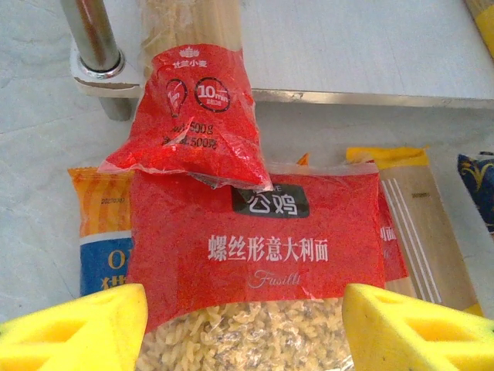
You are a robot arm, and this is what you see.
Ignoring sideways offset, the red fusilli bag at (255, 247) is ahead of the fingertips along the gripper's axis by 6.6 centimetres.
From the hand camera's perspective, the shelf leg at (93, 39) is offset from the gripper centerline by 7.3 centimetres up.
Ignoring sideways offset, the shelf leg at (93, 39) is ahead of the fingertips along the gripper's axis by 13.7 centimetres.
From the end effector fingertips to the blue-and-orange bag at (100, 256) it is 13.7 centimetres.
The lateral move that lines the hand up with the red fusilli bag at (255, 247) is 0.6 centimetres right.
